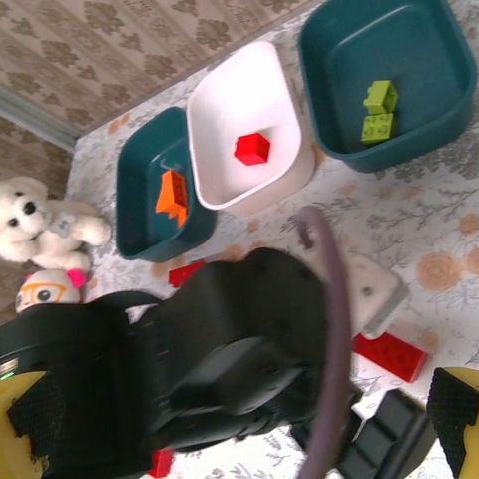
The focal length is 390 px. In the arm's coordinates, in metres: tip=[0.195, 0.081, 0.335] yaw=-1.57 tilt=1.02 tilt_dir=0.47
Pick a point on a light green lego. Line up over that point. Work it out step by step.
Light green lego: at (381, 100)
Going straight down, the gripper lands at: (466, 402)
Error right in the picture ≈ -0.009 m
Error up in the picture ≈ 0.315 m
Picture right, in the arm's axes = (cos(yaw), sin(yaw)) = (cos(-1.57), sin(-1.57)) = (0.001, -1.000)
Picture up, in the arm's axes = (-sin(yaw), cos(yaw)) = (1.000, 0.001)
Move = error right · picture right + error up · picture up = -0.009 · (0.001, -1.000) + 0.315 · (1.000, 0.001) = (0.315, 0.009) m
New position = tip + move = (0.195, 0.081) + (0.315, 0.009) = (0.510, 0.090) m
Distance to move = √(0.315² + 0.009²) = 0.315 m
Already lined up (within 0.02 m)? 0.315 ≥ 0.02, so no
